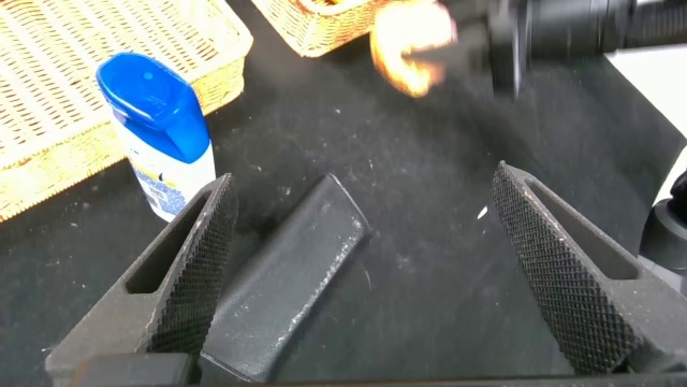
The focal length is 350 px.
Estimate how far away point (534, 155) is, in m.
0.480
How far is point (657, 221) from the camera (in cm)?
48.6
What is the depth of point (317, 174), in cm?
36.0
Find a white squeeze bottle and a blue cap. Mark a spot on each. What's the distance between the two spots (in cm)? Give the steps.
White squeeze bottle: at (163, 135), depth ≈ 17.0 cm
Blue cap: at (151, 98), depth ≈ 16.3 cm
Offset across the image ≈ 1.7 cm
Depth offset = 17.0 − 16.3 = 0.7 cm
Straight-line distance = √(offset across the image² + depth offset²) = √(1.7² + 0.7²) = 1.8 cm
